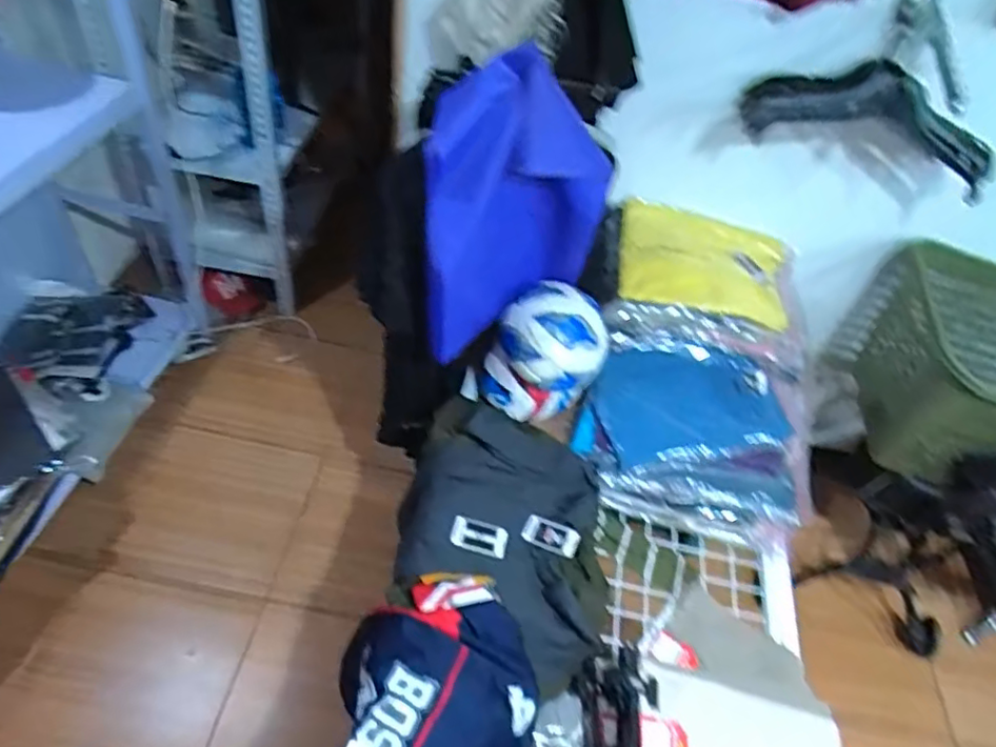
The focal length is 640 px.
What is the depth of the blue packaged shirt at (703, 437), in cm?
122.2
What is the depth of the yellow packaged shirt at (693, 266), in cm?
133.3
